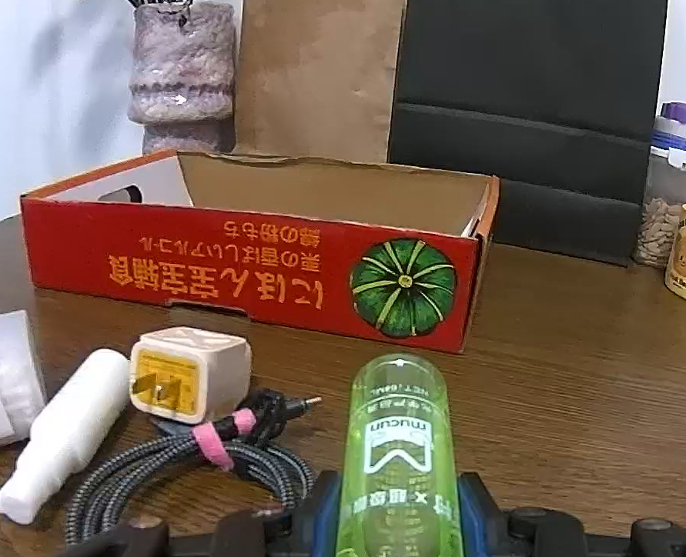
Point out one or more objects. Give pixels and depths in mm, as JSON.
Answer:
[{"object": "open red cardboard box", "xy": [252, 265], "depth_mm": 335}, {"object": "translucent lime-green plastic bottle", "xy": [399, 472], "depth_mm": 118}]

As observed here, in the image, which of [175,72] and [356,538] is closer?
[356,538]

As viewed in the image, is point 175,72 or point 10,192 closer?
point 175,72

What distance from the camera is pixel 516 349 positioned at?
33.4 cm

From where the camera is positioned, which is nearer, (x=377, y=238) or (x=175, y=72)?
(x=377, y=238)

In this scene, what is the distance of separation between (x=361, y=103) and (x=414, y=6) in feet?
0.416

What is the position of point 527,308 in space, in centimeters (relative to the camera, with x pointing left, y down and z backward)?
(-13.2, 2.0, -39.6)

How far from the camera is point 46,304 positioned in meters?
0.370

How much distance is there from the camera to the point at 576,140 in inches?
19.74

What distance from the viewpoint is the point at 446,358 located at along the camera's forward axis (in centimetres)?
31.8

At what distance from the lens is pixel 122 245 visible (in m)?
0.357

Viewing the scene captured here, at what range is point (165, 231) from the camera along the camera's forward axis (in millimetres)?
343

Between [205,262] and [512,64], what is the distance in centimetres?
35.2

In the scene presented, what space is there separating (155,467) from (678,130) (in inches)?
20.70

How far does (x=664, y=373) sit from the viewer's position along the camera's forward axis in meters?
0.310

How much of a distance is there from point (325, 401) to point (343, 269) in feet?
0.264

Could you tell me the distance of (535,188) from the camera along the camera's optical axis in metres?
0.528

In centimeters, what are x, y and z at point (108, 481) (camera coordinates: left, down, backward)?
(9.0, 7.3, -19.2)
